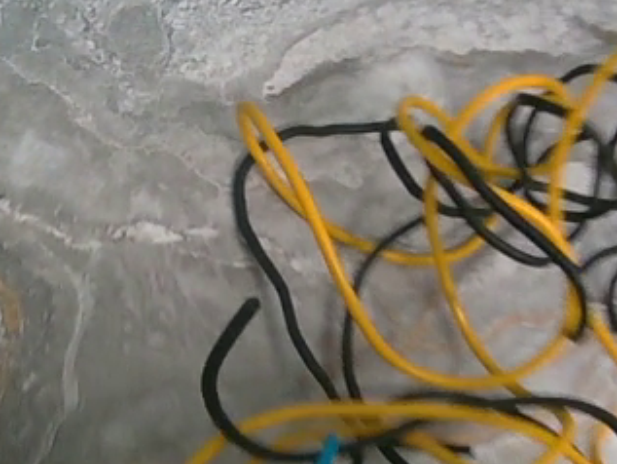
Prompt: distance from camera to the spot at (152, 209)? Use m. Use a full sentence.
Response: The spot at (152, 209) has a depth from the camera of 0.123 metres.

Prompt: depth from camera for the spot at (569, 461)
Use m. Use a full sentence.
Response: From where the picture was taken, the spot at (569, 461) is about 0.140 metres away.

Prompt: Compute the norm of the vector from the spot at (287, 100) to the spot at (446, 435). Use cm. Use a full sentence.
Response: distance from the spot at (287, 100) to the spot at (446, 435) is roughly 6.5 centimetres

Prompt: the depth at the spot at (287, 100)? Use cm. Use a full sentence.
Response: The camera sees the spot at (287, 100) at a depth of 13.9 centimetres.

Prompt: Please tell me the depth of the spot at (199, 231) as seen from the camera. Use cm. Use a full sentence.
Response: The spot at (199, 231) has a depth from the camera of 12.5 centimetres.

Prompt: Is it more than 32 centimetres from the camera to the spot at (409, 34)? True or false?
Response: false

